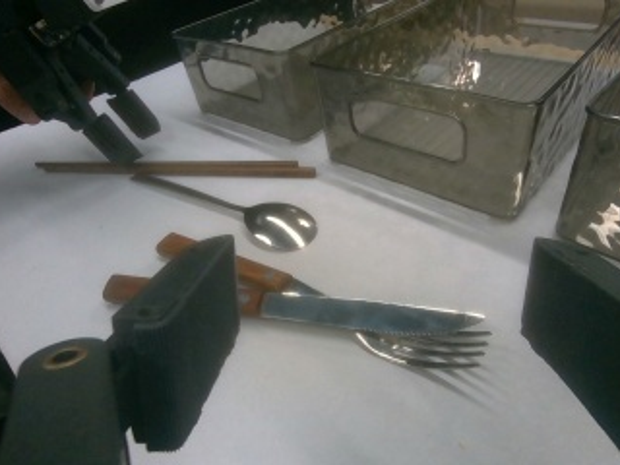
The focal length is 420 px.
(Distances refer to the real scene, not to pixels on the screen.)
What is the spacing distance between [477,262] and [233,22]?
1.163 ft

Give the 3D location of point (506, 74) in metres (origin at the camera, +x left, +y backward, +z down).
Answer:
(-0.191, -0.394, -0.154)

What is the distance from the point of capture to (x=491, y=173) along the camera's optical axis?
0.755 ft

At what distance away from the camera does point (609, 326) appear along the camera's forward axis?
0.070 metres

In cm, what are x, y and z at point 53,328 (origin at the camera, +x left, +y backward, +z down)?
(14.4, -24.6, 5.4)

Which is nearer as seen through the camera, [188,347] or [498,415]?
[188,347]

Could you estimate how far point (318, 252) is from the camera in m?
0.255

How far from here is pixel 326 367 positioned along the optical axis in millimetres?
196

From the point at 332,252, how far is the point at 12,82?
0.790ft

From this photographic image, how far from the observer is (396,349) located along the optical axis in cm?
19.4

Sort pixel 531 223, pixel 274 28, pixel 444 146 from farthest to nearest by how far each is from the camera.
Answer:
pixel 274 28, pixel 444 146, pixel 531 223

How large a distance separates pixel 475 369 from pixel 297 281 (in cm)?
10.0

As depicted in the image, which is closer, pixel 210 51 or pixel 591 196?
pixel 591 196

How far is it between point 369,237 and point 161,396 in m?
0.201

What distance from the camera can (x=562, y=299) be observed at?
3.23 inches

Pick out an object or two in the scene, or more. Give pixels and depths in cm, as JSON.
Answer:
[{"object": "knife", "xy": [359, 312], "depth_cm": 20.3}]

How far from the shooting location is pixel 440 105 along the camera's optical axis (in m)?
0.227

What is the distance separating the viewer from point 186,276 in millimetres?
78
